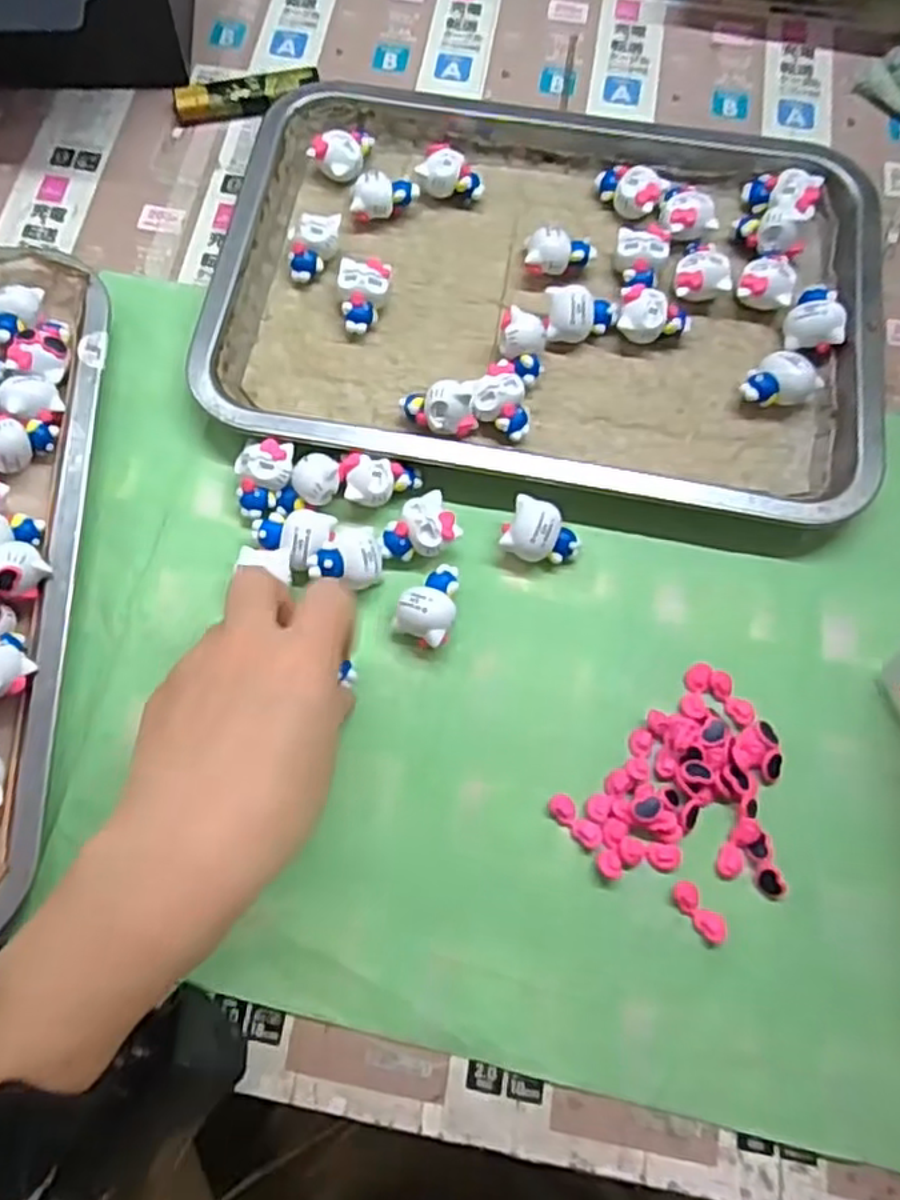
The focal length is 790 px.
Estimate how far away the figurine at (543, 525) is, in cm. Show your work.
Endpoints: (502, 527), (573, 560)
Real size ≈ 3.4 cm
Size in pixels = √((573 - 502)² + (560 - 527)²) = 78 px
Depth = focal length × real size / size in pixels = 790 × 3.4 / 78 = 34.4 cm
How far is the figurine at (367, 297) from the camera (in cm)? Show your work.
Endpoints: (359, 259), (359, 337)
Real size ≈ 3.7 cm
Size in pixels = 337 - 259 = 78 px
Depth = focal length × real size / size in pixels = 790 × 3.7 / 78 = 37.5 cm
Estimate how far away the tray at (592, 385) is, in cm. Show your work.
Endpoints: (204, 290), (885, 376)
Real size ≈ 33.5 cm
Size in pixels = √((885 - 204)² + (376 - 290)²) = 686 px
Depth = focal length × real size / size in pixels = 790 × 33.5 / 686 = 38.6 cm
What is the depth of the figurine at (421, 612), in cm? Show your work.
Endpoints: (438, 566), (437, 648)
Real size ≈ 3.5 cm
Size in pixels = √((438 - 437)² + (648 - 566)²) = 82 px
Depth = focal length × real size / size in pixels = 790 × 3.5 / 82 = 33.7 cm
